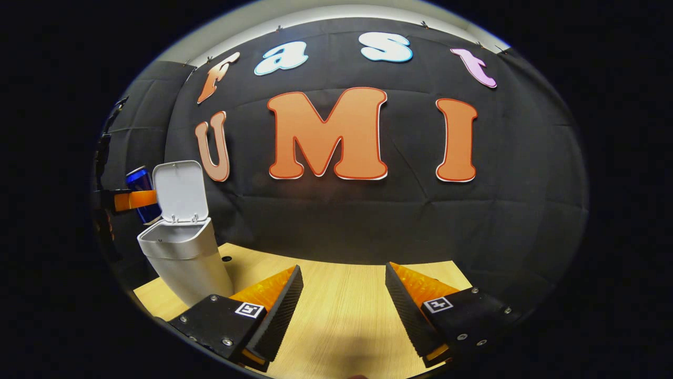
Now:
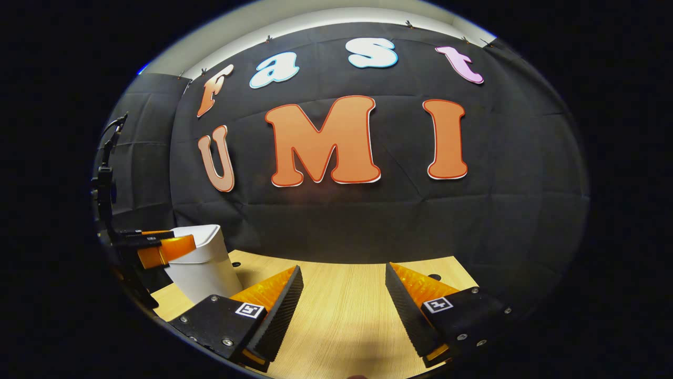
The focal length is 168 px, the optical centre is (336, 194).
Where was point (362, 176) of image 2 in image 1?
[367, 172]
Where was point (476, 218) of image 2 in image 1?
[479, 223]
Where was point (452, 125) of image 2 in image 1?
[465, 126]
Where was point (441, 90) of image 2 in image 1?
[455, 90]
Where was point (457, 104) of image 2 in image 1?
[470, 106]
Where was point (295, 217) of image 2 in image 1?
[292, 212]
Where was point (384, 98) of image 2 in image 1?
[396, 93]
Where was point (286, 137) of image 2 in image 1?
[289, 126]
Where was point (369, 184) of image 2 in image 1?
[374, 181]
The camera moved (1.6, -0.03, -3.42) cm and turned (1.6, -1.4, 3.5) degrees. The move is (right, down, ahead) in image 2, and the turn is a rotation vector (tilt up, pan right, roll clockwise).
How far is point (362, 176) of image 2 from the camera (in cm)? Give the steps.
Same point in image 1: (367, 172)
Lens distortion: small
Without the rotation = (367, 172) rotated by (-1.6, 1.4, -3.5) degrees = (370, 175)
Disparity in x = 370 - 362 = 8 px, too small to triangulate
Depth ~ 47.7 cm
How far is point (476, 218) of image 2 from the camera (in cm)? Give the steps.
Same point in image 1: (479, 223)
Lens distortion: too large to triangulate
Depth ~ 45.3 cm
